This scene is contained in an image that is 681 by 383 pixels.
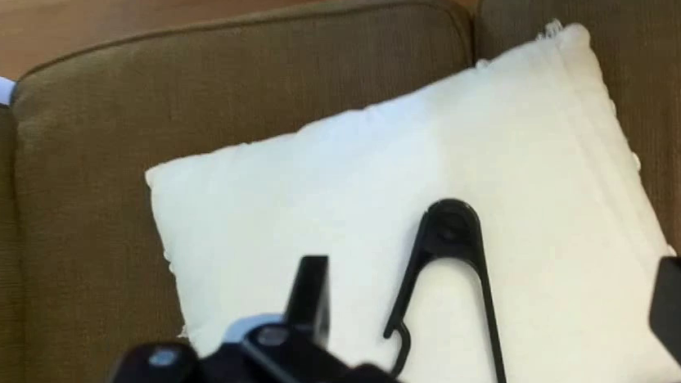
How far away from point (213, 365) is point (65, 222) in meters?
0.660

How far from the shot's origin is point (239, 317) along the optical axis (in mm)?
476

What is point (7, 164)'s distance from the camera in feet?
2.405

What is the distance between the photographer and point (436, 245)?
16.72 inches

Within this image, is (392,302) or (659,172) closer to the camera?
(392,302)

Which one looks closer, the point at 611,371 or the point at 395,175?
the point at 611,371

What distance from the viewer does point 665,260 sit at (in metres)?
0.149

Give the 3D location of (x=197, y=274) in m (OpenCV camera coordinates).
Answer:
(-0.120, 0.071, 0.514)

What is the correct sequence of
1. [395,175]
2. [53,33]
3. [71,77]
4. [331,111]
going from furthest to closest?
1. [53,33]
2. [71,77]
3. [331,111]
4. [395,175]

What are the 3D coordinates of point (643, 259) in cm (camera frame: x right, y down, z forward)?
(22.6, 5.1, 43.5)

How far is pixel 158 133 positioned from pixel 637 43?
496 mm

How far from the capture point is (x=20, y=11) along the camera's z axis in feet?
4.288

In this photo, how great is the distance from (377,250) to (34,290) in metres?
0.475

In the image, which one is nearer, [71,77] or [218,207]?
[218,207]

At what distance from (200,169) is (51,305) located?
0.294m

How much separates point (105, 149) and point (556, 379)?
536mm

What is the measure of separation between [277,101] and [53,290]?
34.5cm

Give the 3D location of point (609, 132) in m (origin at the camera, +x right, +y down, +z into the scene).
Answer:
(0.222, -0.049, 0.486)

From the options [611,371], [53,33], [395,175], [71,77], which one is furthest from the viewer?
[53,33]

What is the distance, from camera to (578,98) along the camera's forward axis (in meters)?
0.491

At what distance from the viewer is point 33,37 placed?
1.292 m

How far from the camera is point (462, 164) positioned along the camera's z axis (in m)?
0.464

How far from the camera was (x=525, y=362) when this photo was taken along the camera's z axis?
412mm
